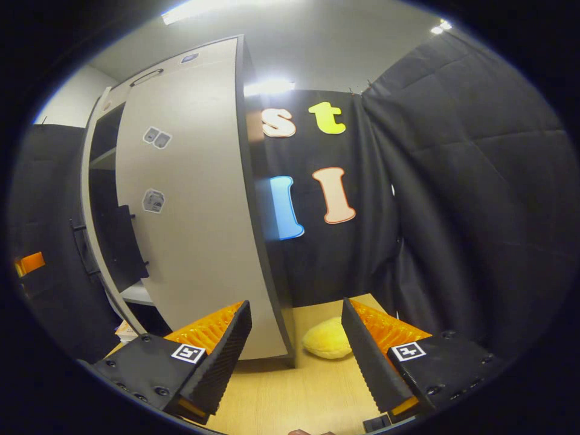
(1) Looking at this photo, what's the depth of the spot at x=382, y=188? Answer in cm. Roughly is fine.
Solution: 96 cm from the camera.
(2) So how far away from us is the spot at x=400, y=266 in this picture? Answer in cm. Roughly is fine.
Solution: Close to 91 cm.
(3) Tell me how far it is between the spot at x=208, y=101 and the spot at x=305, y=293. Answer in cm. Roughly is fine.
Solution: Best guess: 96 cm.
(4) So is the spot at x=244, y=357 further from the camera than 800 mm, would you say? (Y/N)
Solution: N
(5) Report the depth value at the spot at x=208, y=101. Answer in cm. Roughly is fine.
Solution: Around 25 cm.
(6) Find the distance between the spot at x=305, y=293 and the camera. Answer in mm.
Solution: Around 909 mm.
